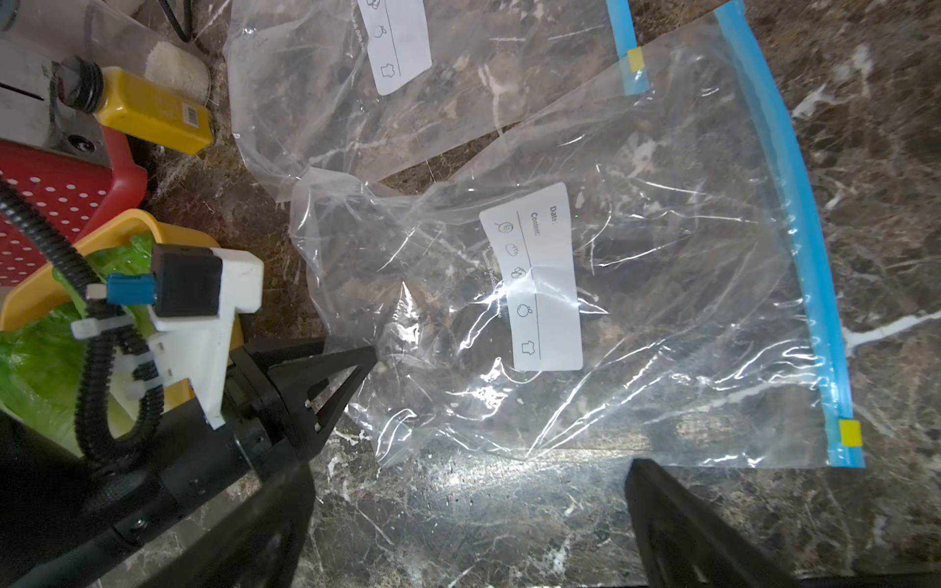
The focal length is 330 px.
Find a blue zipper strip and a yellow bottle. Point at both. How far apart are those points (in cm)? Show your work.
Blue zipper strip: at (769, 111), depth ≈ 19.8 cm
Yellow bottle: at (135, 107), depth ≈ 31.1 cm
Gap across the image ≈ 50.2 cm
Depth gap = 31.1 - 19.8 = 11.3 cm
Straight-line distance = sqrt(gap across the image^2 + depth gap^2) = sqrt(50.2^2 + 11.3^2) = 51.5 cm
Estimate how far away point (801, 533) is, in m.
0.20
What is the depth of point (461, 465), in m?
0.28
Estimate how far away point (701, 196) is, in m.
0.21
